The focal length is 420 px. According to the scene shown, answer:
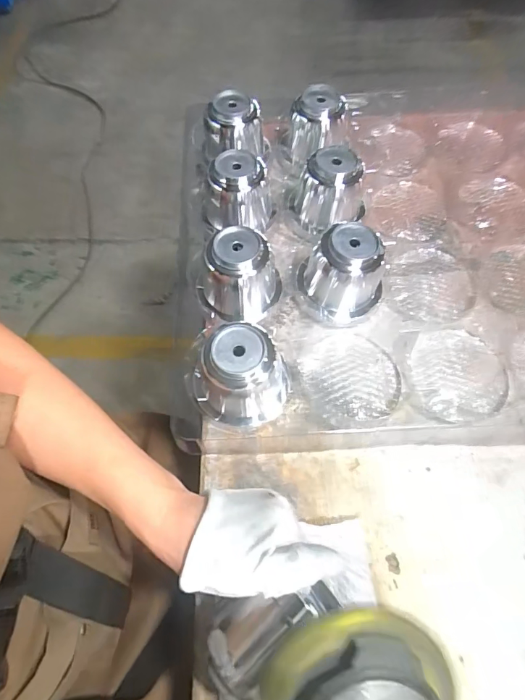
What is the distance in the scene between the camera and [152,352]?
1.226m

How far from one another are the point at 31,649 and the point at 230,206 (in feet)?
1.361

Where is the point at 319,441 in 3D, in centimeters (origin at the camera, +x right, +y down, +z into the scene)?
(5.3, 8.3, 38.9)

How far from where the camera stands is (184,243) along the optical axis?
52.0cm

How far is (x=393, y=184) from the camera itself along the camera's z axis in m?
0.536

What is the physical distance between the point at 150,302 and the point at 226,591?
1127mm

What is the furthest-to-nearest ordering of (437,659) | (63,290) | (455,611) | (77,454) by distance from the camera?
(63,290) → (455,611) → (77,454) → (437,659)

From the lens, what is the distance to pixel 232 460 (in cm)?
38.4

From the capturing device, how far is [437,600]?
0.340 m

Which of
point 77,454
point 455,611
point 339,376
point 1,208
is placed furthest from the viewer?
point 1,208

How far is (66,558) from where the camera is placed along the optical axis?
325 millimetres

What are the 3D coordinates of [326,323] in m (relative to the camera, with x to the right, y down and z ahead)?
(0.068, -0.029, 0.439)

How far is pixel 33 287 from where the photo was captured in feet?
4.373

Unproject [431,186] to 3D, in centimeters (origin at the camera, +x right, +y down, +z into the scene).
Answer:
(21.8, -21.1, 53.2)

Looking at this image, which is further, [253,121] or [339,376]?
[253,121]

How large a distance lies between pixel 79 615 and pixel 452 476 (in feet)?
1.085

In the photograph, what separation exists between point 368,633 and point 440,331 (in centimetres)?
29.8

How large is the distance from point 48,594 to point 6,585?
0.034 m

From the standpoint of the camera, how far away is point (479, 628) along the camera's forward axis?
336 millimetres

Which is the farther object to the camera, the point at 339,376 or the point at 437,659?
the point at 339,376

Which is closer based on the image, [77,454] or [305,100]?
[77,454]

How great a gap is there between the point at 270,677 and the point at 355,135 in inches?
23.25

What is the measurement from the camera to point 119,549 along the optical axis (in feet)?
1.352
